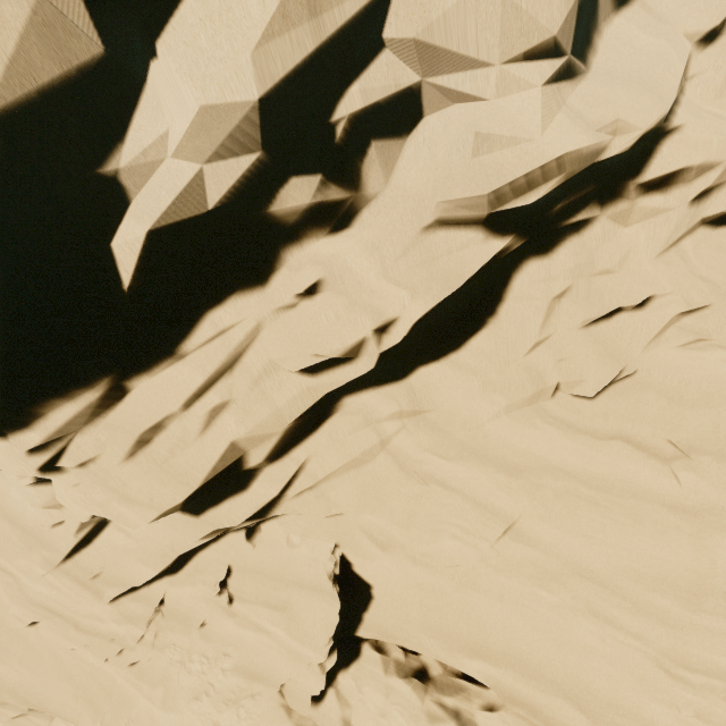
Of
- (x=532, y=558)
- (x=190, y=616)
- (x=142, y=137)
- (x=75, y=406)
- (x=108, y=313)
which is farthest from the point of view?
(x=190, y=616)

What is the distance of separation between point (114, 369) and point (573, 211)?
8.49m

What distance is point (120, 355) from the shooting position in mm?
6074

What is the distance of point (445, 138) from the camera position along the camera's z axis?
5.13 meters

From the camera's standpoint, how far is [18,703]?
11.5 meters

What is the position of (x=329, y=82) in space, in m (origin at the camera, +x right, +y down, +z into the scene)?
(-0.40, -3.40, 4.39)

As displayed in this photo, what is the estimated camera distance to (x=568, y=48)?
4.93 meters

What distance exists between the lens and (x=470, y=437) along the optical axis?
28.9 ft

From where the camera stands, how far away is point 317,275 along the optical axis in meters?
6.05

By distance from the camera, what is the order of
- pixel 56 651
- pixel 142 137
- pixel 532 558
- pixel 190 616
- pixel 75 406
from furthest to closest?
pixel 56 651
pixel 190 616
pixel 532 558
pixel 75 406
pixel 142 137

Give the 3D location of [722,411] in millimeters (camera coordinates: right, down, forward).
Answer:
(7766, 1043, 7852)

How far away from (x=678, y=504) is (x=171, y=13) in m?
12.3

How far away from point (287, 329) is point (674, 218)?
7833mm

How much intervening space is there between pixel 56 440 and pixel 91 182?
16.1ft

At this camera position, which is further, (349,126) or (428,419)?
(428,419)

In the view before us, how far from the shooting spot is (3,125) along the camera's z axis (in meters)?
3.63

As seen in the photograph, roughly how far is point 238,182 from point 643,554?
10.9 meters

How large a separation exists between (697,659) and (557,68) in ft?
36.0

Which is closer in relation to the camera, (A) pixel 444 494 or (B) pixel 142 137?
(B) pixel 142 137

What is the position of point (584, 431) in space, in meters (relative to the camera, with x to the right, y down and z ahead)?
(5.49, 1.70, 8.98)

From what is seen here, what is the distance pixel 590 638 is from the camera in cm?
775

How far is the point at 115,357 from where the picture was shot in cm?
605

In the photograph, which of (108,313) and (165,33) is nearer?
(165,33)
